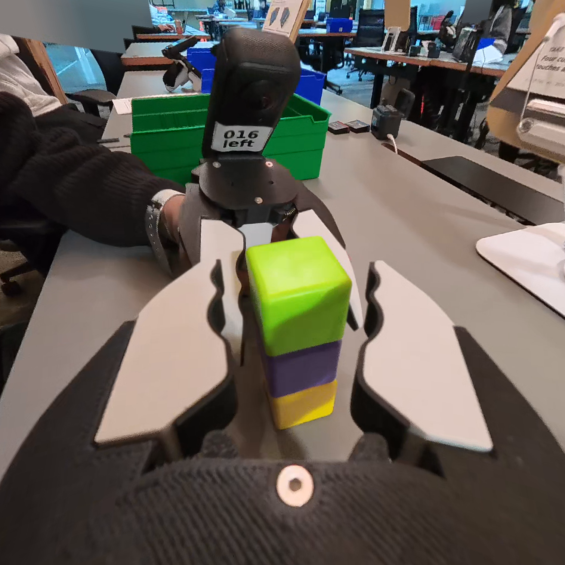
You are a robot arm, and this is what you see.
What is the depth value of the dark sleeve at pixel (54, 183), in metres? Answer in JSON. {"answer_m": 0.328}
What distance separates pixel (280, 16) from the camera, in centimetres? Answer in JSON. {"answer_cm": 102.8}
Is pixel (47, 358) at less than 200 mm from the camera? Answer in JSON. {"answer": false}
